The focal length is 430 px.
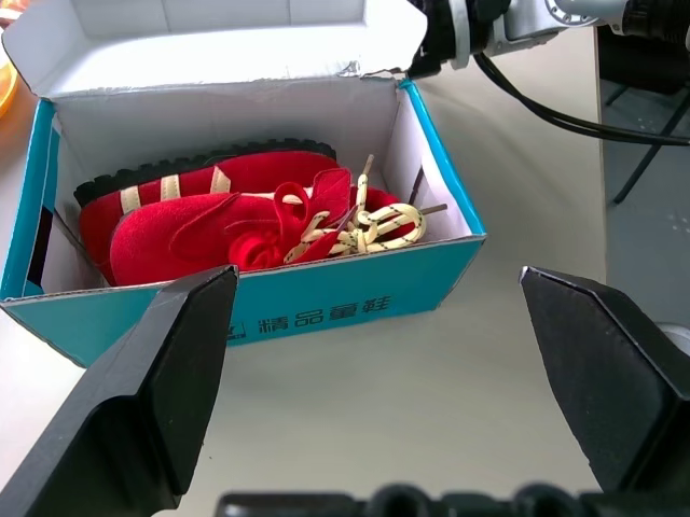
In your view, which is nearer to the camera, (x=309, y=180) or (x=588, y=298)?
(x=588, y=298)

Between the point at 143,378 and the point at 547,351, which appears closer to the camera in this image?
the point at 143,378

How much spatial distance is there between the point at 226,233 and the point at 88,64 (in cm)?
16.9

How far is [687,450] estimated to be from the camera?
0.060 metres

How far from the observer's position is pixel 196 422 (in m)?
0.075

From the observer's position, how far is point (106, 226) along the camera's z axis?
225mm

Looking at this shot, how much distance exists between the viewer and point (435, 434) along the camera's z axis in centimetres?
22.6

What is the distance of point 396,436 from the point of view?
0.735 ft

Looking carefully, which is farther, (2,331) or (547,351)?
(2,331)

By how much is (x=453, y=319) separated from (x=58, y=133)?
0.824 feet

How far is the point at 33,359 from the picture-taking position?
0.226m

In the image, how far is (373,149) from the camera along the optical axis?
0.292 meters

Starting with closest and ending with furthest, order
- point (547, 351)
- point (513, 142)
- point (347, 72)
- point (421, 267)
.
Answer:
point (547, 351)
point (421, 267)
point (347, 72)
point (513, 142)

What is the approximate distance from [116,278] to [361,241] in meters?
0.126

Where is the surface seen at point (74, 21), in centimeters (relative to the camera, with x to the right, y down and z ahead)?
(-19.0, -17.0, 29.5)

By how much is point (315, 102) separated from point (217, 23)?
131mm

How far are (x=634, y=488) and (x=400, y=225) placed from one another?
0.530 feet

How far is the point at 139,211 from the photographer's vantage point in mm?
215

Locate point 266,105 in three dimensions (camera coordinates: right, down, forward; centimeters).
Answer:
(-4.6, -9.3, 25.2)

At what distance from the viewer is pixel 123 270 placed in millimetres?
212

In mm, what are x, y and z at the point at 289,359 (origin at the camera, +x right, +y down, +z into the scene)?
(-31, 56, 240)

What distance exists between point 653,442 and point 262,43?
31.8 cm

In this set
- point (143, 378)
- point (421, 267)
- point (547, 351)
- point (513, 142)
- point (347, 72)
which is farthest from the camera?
point (513, 142)
